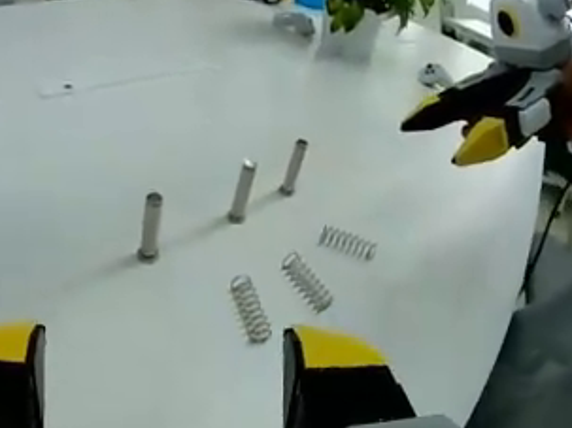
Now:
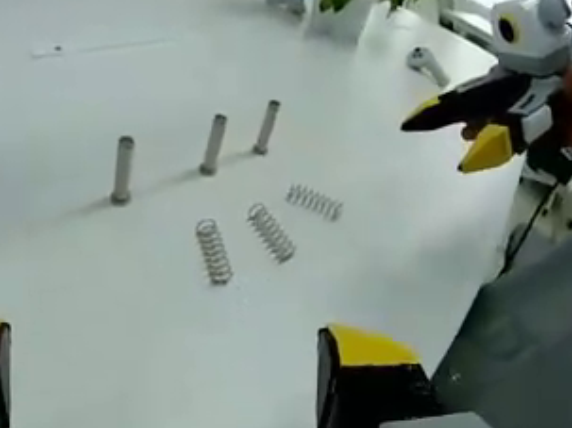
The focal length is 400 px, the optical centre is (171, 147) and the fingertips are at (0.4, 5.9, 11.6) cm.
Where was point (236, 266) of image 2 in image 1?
[274, 322]
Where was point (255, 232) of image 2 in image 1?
[291, 282]
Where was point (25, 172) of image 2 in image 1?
[43, 227]
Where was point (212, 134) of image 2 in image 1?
[240, 184]
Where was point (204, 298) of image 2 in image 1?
[242, 359]
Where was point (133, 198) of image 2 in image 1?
[161, 254]
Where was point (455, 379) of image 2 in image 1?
[488, 417]
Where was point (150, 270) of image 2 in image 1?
[185, 334]
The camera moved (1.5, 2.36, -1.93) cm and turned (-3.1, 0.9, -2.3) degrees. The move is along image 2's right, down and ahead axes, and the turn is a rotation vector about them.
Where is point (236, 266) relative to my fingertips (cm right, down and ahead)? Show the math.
Same point in image 1: (274, 322)
Lens distortion: too large to triangulate
Depth ≈ 28.1 cm
Right of the camera ≈ 4.8 cm
Down from the camera ≈ 8.8 cm
Offset = (right, down, depth) - fingertips = (4.8, 8.8, 28.1) - (0.4, 5.9, 11.6) = (4.4, 2.9, 16.5) cm
Is that point where the fingertips would close? no
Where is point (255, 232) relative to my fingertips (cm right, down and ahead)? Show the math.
Same point in image 1: (291, 282)
Lens distortion: too large to triangulate
Depth ≈ 31.4 cm
Right of the camera ≈ 6.9 cm
Down from the camera ≈ 6.9 cm
Offset = (right, down, depth) - fingertips = (6.9, 6.9, 31.4) - (0.4, 5.9, 11.6) = (6.5, 1.0, 19.8) cm
Is that point where the fingertips would close? no
